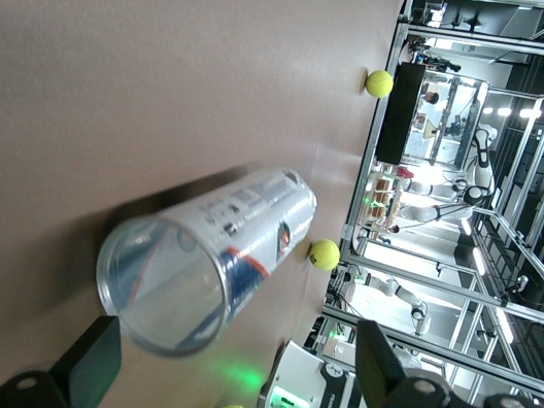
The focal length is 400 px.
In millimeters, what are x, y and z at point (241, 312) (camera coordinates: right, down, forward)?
(-38, 134, 499)

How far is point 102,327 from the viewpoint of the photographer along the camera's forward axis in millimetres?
140

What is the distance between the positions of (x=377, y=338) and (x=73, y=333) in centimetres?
15.6

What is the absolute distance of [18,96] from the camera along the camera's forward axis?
13.8cm

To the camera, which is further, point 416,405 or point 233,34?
point 233,34

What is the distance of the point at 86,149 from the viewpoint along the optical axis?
0.18m

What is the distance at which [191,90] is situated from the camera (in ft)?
0.81

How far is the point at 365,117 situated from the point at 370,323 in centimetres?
113.1

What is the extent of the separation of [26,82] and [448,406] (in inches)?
6.62

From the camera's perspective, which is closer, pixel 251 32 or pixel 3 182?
pixel 3 182

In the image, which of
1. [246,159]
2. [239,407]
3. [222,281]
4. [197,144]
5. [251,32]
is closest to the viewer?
[222,281]

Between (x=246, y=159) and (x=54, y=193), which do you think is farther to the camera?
(x=246, y=159)

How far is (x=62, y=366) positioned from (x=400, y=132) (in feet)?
6.66

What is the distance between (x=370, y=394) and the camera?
13.1 cm

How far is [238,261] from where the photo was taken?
22.5 cm

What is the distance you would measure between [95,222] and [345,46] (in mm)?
575

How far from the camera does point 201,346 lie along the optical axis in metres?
0.21

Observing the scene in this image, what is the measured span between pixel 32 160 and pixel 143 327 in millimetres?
106

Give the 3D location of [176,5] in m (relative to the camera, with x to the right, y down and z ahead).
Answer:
(-0.051, -0.107, 0.209)

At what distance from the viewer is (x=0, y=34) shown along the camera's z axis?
0.416 ft

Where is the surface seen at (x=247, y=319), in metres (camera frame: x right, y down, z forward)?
(-0.032, 0.154, 0.535)

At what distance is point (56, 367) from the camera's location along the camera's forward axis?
117 millimetres

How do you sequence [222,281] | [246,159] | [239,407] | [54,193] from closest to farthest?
1. [54,193]
2. [222,281]
3. [246,159]
4. [239,407]
